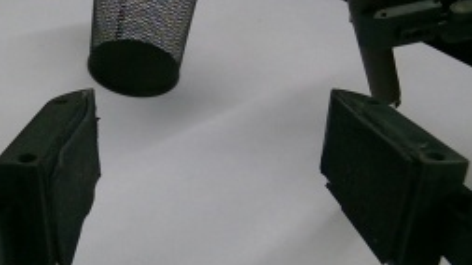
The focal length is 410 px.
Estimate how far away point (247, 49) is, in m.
0.446
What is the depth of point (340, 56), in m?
0.483
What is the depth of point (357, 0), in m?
0.219
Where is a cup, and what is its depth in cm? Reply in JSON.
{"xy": [127, 60], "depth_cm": 32.0}
